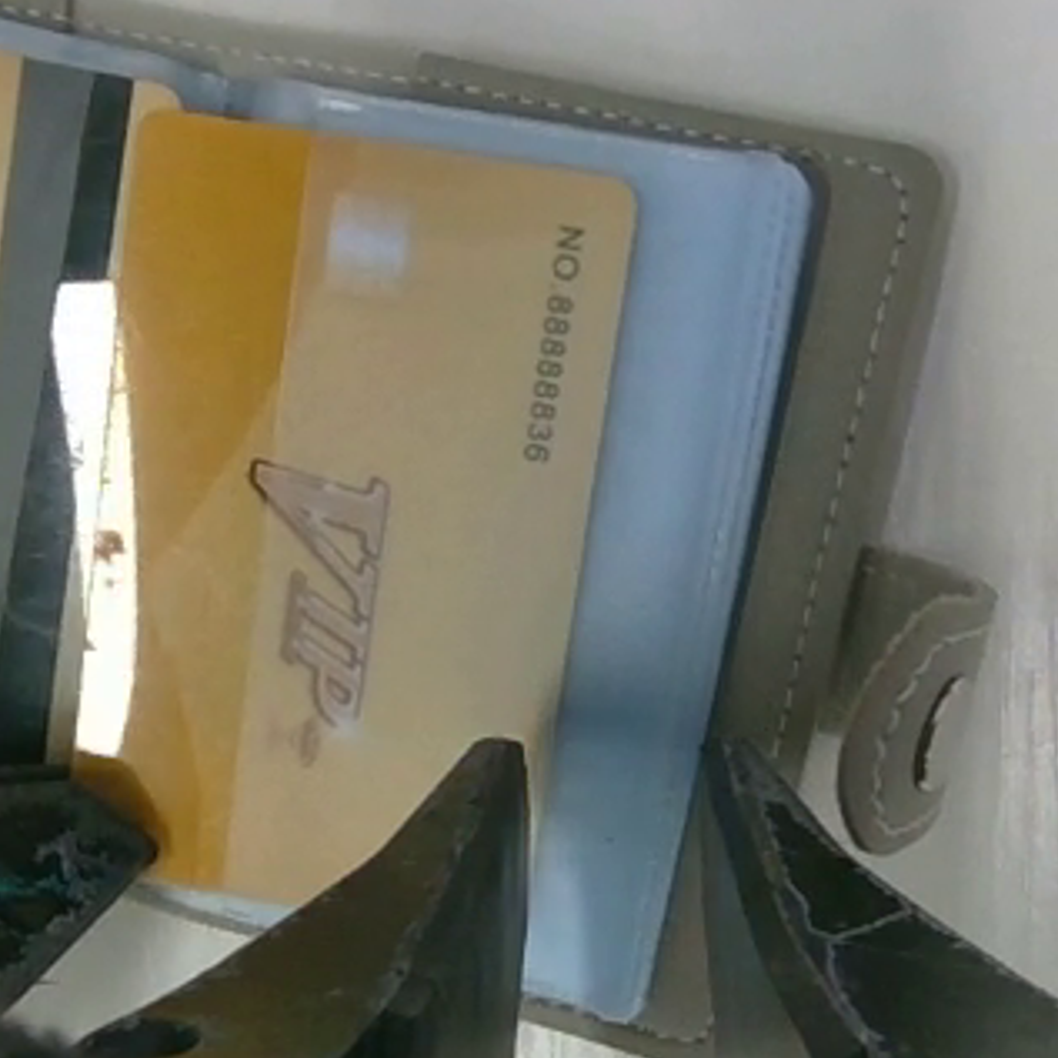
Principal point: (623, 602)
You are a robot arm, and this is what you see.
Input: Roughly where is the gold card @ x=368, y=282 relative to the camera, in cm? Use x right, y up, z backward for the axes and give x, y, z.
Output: (-2.7, 3.3, -15.0)
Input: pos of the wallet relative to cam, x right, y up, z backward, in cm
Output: (1.5, -0.3, -15.7)
